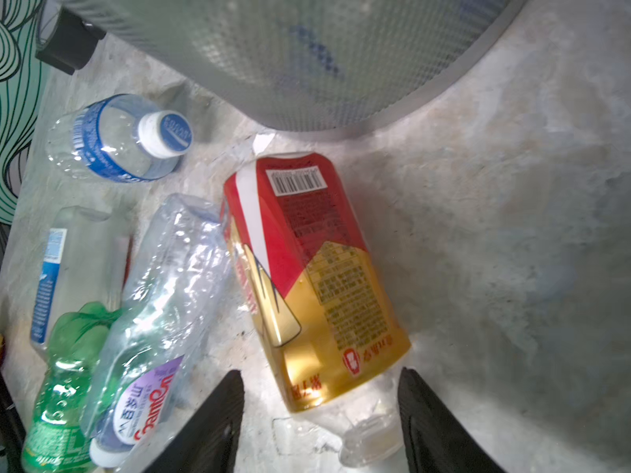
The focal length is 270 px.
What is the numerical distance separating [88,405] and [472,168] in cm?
26.5

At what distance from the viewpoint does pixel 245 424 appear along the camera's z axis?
17.7cm

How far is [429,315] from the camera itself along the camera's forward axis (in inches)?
5.03

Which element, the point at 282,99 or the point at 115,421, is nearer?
the point at 282,99

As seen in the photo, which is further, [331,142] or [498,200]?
[331,142]

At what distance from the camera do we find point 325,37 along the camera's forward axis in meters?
0.090

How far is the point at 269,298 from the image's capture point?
0.095m

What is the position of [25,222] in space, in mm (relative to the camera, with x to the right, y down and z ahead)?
(-482, -22, 450)

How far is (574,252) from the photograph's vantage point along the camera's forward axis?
0.340 feet

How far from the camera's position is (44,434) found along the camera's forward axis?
0.193m

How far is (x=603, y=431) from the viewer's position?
0.312ft

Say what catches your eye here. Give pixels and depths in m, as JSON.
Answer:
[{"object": "bin", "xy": [299, 62], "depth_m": 0.097}, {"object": "red-and-gold labelled bottle", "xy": [311, 267], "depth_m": 0.095}]

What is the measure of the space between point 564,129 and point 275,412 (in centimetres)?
20.1

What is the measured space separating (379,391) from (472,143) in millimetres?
123

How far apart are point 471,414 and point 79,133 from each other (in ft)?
0.994

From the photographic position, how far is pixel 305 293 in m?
0.093

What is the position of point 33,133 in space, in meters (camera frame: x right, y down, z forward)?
(-0.541, -0.187, 0.517)

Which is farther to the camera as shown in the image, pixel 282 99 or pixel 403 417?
pixel 282 99
